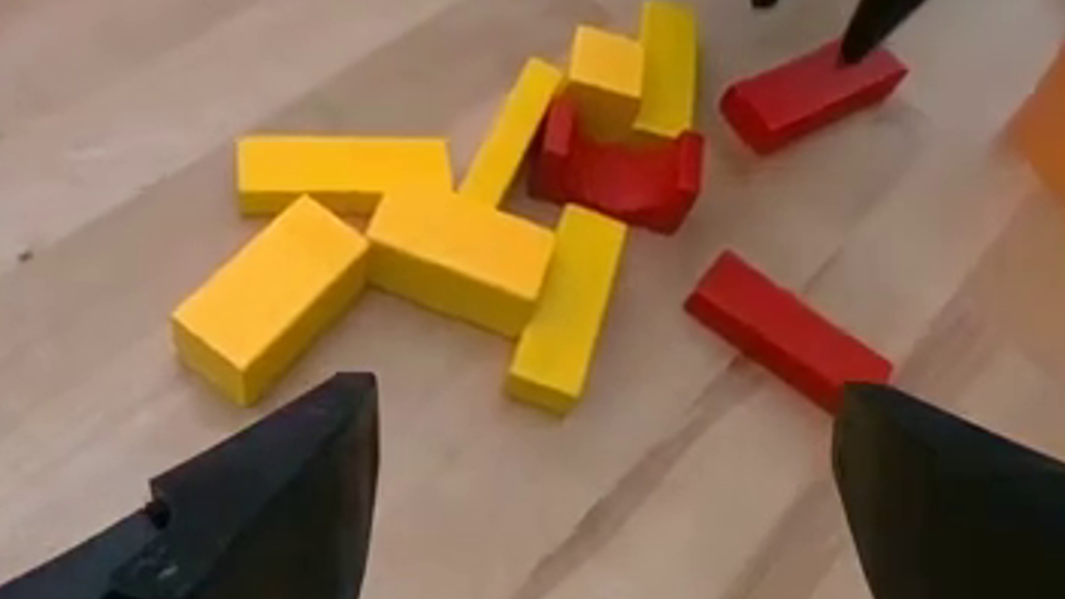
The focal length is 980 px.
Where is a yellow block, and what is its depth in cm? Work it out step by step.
Location: (285, 285)
Edges: (200, 370), (345, 224)
Apparent size = sqrt((345 - 200)**2 + (370 - 224)**2) = 206 px
Real size ~ 6.4 cm
Depth = focal length * real size / apparent size = 980 * 6.4 / 206 = 30.4 cm
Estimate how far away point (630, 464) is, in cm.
33.2
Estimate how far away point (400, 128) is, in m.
0.38
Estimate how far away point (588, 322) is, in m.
0.34
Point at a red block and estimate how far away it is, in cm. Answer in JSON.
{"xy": [779, 104], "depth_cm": 41.4}
